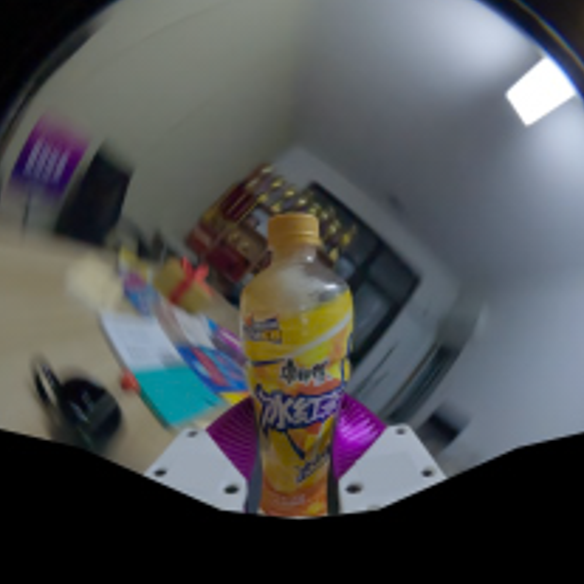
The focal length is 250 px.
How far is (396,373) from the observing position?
3.59 m

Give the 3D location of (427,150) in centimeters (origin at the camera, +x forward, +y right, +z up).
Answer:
(192.0, 136.2, 144.5)

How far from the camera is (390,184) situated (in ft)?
9.47

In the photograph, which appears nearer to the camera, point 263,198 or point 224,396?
point 224,396

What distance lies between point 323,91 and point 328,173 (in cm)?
155.3

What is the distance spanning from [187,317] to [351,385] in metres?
3.37

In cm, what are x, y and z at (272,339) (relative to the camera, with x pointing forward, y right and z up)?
(9.6, -0.8, -1.9)

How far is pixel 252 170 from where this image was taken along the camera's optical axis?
10.632 feet

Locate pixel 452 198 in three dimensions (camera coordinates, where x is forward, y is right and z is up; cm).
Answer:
(220.8, 180.7, 106.4)

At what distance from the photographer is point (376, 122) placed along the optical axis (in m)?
2.07

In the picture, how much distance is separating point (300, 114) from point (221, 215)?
5.980 feet

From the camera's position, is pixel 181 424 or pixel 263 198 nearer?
pixel 181 424

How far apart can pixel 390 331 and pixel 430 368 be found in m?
0.90

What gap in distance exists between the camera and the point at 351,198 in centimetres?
358.2

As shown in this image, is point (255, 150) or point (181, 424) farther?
point (255, 150)

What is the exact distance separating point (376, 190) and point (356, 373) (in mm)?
2776

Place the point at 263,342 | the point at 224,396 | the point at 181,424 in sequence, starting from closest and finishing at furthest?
the point at 263,342 → the point at 181,424 → the point at 224,396

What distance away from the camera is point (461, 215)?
2299 mm

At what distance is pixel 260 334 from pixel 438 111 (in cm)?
239.3

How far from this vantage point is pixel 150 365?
1.337ft

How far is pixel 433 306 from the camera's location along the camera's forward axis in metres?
3.61

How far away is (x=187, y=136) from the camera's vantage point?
68.59 inches

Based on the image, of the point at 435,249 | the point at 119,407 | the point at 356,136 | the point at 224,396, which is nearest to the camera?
the point at 119,407
